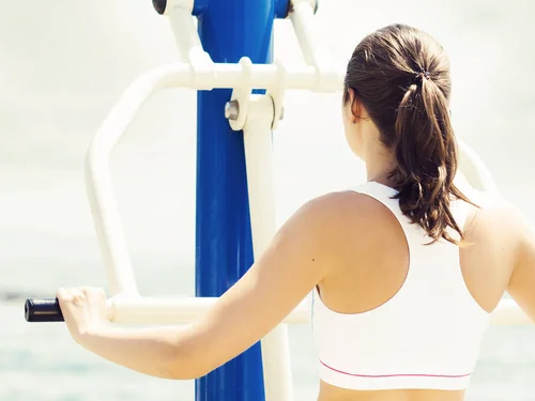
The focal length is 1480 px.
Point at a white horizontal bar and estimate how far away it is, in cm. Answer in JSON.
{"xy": [201, 306], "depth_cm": 291.8}
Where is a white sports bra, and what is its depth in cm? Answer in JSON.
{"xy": [406, 321], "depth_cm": 231.8}
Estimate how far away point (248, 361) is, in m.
3.611
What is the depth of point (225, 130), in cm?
364.2
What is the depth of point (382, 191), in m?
2.345
